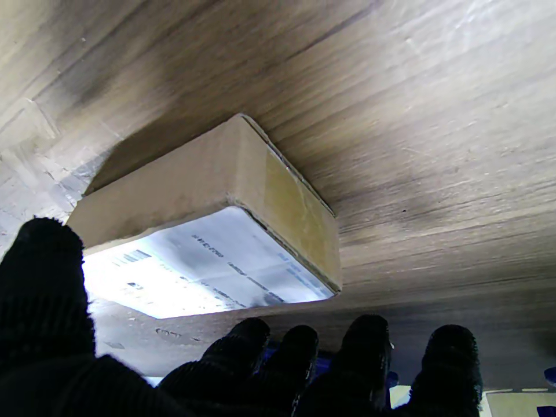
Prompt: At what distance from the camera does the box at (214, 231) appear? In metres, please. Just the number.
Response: 0.112

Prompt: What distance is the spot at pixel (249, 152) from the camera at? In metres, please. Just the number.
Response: 0.117

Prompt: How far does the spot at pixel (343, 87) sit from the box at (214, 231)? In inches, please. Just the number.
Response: 2.7

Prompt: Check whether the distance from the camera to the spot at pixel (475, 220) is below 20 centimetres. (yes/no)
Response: yes

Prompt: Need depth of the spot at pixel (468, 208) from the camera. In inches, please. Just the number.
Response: 6.2

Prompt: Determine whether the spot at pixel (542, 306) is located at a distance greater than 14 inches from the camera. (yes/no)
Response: no

